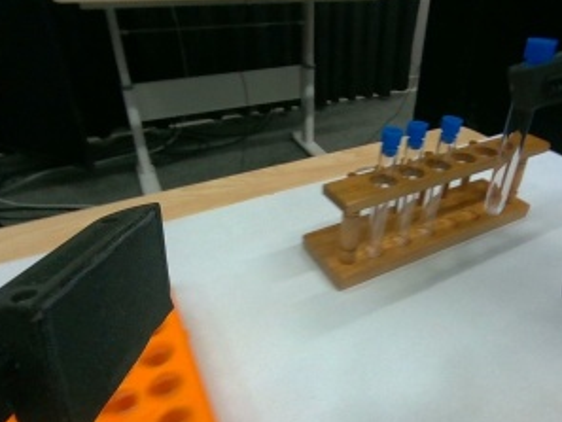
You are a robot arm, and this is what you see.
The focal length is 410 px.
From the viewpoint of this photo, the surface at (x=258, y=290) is 34.7 centimetres away.
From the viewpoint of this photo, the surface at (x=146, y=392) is 22.1 centimetres away.
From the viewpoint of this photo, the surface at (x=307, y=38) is 172.8 centimetres away.
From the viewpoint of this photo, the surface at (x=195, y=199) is 50.9 centimetres away.
